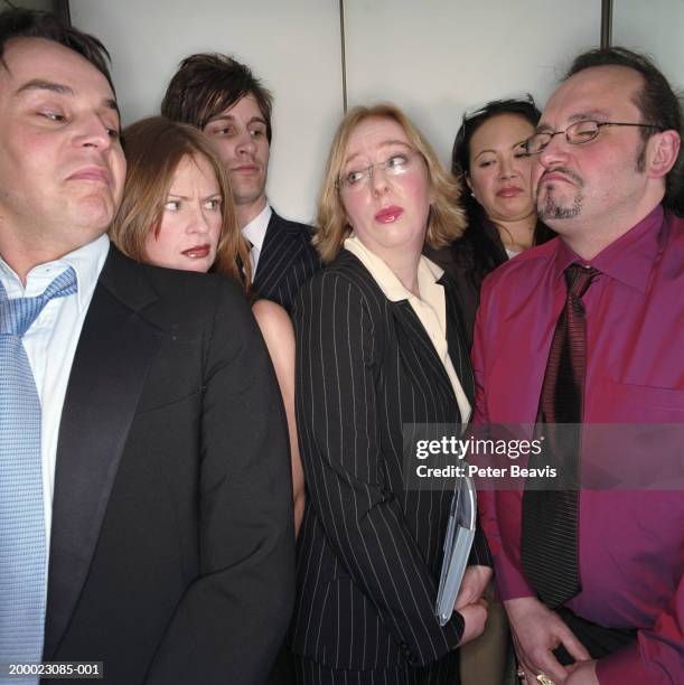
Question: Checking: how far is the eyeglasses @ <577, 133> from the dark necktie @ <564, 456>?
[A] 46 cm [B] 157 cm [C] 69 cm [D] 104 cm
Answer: [A] 46 cm

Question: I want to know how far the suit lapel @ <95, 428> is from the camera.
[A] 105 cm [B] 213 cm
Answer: [A] 105 cm

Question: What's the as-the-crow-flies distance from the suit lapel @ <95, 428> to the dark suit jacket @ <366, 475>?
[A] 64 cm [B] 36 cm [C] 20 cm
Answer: [B] 36 cm

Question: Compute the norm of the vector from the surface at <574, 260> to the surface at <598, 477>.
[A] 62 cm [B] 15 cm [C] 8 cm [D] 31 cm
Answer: [D] 31 cm

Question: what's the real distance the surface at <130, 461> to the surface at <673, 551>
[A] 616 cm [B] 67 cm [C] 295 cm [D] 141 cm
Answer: [B] 67 cm

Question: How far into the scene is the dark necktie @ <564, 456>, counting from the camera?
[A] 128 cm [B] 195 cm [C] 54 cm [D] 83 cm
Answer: [A] 128 cm

